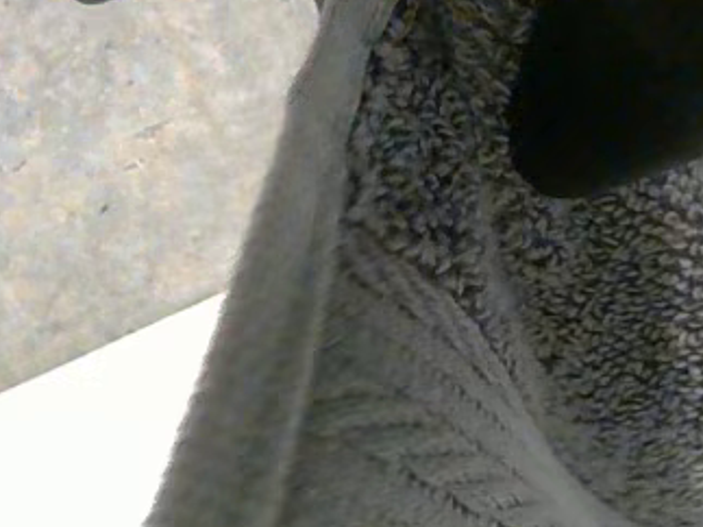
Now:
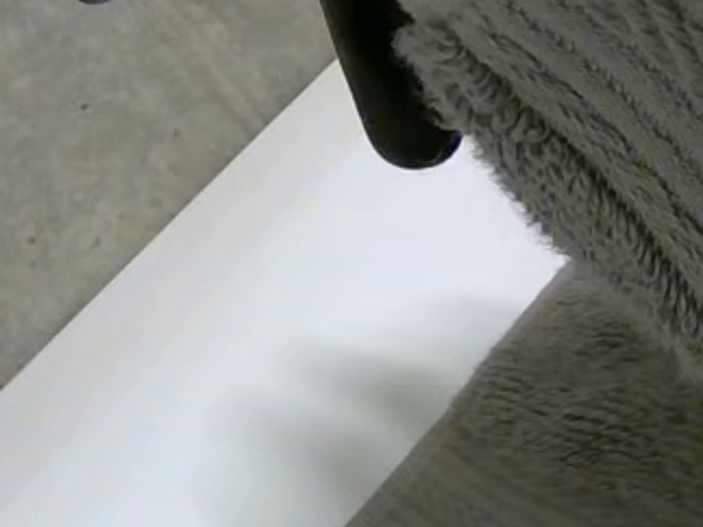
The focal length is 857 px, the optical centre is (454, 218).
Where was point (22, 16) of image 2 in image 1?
[253, 85]
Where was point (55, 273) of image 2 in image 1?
[200, 267]
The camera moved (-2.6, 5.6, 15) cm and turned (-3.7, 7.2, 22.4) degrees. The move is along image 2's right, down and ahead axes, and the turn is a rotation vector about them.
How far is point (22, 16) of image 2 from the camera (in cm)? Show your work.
Same point in image 1: (253, 85)
Lens distortion: small
Without the rotation = (253, 85) rotated by (3.7, -7.2, -22.4) degrees = (86, 135)
Disparity in y = 135 − 16 = 119 px
Pixels from centre = 135 − 218 = -83 px
Depth = (focal length × move down − pixels from centre × move ahead) / disparity = (857 × 5.6 − (-83) × 15) / 119 = (4799.2 − (-1245)) / 119 = 6044.2 / 119 = 50.8 cm
